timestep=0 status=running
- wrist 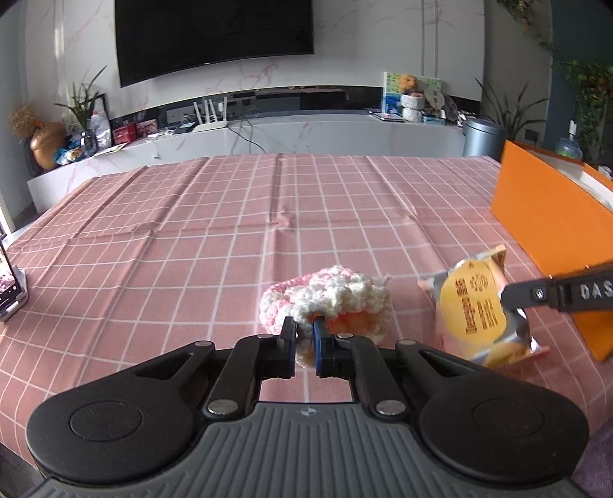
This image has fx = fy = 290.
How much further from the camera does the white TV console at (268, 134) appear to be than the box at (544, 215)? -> 1152 millimeters
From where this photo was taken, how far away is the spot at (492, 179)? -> 479 millimeters
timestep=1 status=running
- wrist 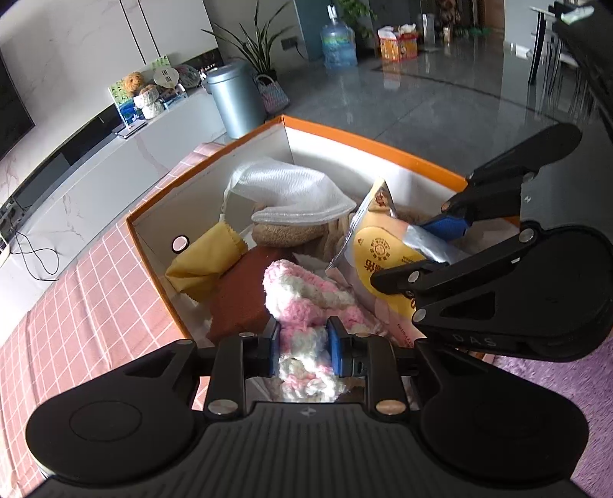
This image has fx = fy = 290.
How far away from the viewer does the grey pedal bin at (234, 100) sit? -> 1239 millimeters
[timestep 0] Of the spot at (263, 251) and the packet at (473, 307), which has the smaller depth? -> The packet at (473, 307)
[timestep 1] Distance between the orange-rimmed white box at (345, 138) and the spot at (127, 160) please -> 1330 millimeters
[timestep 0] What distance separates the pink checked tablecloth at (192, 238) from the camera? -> 331 millimeters
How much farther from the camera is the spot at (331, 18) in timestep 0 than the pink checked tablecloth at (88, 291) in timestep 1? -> 874 millimeters
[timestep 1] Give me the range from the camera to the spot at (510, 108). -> 1247 millimeters
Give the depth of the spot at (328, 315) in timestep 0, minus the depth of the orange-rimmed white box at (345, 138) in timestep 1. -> -115 millimeters
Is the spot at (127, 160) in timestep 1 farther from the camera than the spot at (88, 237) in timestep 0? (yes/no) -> Yes
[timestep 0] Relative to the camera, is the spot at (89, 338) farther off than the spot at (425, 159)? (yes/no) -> No
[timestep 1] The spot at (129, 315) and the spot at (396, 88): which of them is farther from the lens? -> The spot at (396, 88)
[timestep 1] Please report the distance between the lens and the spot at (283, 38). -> 1662 millimeters
